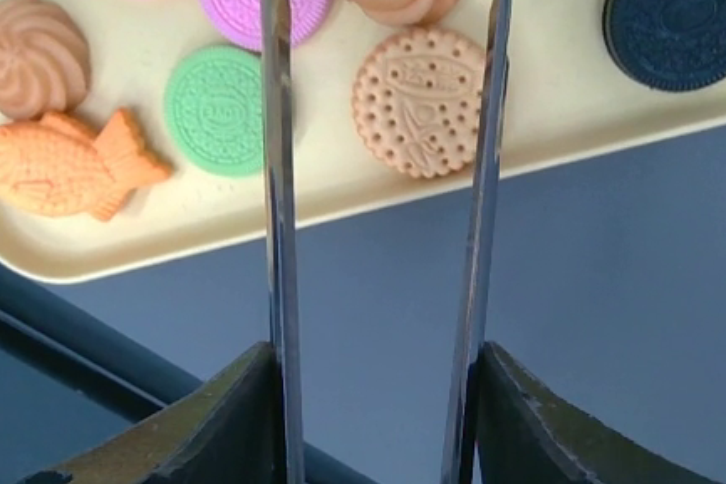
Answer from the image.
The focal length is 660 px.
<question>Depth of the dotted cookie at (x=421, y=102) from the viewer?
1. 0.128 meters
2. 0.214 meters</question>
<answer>2</answer>
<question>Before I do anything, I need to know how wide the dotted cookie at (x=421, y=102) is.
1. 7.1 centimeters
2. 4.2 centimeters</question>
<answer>2</answer>
